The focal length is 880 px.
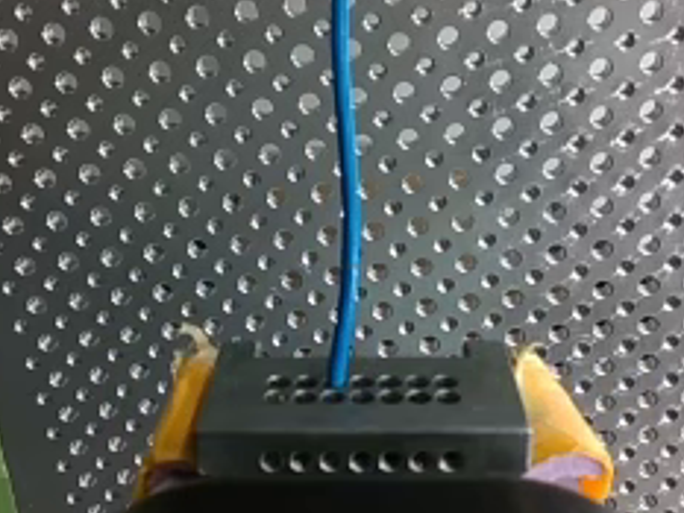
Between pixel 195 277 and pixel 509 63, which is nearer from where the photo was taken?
pixel 509 63

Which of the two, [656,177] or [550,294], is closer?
[656,177]

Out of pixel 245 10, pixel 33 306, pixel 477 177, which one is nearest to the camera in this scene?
pixel 245 10

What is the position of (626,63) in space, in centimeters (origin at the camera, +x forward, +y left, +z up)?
(36.1, -11.6, 7.9)

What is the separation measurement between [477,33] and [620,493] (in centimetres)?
24.2

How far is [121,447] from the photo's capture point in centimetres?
44.8

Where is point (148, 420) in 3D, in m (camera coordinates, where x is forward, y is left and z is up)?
(0.437, 0.096, -0.081)

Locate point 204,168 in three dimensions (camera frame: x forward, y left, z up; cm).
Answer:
(38.5, 6.0, 3.8)

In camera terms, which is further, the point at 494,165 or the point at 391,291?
the point at 391,291

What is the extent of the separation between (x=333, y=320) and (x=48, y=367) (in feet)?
0.46

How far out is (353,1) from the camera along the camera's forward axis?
1.163 ft

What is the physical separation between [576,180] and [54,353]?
0.26 m

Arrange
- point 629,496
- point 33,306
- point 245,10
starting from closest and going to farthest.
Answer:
point 245,10 < point 33,306 < point 629,496

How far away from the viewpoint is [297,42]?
362 mm

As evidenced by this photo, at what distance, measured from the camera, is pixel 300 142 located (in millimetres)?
379

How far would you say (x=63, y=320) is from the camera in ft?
1.38

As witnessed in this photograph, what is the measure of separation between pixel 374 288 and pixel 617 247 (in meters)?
0.11

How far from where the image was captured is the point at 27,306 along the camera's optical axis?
41.6cm

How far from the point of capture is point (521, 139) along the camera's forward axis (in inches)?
14.76

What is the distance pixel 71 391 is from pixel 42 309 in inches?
1.76

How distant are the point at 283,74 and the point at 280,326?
118mm

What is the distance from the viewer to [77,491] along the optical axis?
45.7 centimetres

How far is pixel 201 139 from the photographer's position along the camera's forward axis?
0.39 metres
